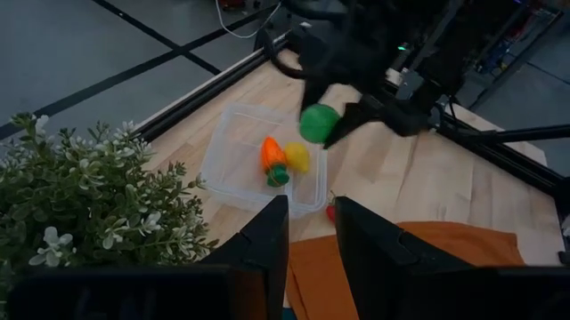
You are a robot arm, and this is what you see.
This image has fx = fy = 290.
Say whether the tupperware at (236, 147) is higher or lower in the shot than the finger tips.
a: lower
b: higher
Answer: b
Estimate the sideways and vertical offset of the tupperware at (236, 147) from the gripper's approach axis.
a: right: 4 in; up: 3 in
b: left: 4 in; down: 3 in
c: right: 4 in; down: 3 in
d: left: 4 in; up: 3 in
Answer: b
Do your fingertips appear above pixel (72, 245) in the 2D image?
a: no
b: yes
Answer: b
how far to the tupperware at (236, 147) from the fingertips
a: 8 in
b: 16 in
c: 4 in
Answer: b
